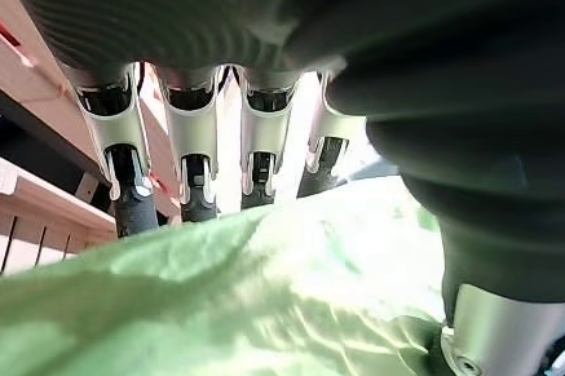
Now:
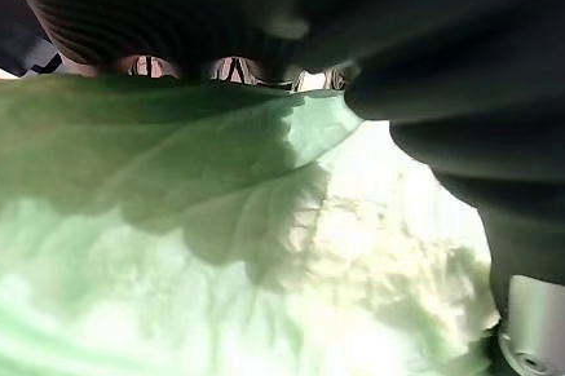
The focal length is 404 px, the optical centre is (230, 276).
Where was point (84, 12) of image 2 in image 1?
on the gripper
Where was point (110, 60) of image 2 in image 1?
on the gripper
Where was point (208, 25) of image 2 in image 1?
on the gripper
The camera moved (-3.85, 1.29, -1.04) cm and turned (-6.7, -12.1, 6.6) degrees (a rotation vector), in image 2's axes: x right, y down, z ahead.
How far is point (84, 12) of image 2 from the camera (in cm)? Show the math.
Same point in image 1: it moves with the camera, so can't triangulate
Depth by eye: about 6.0 cm
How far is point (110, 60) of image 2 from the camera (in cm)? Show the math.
Same point in image 1: it moves with the camera, so can't triangulate
Depth by eye: about 7.2 cm
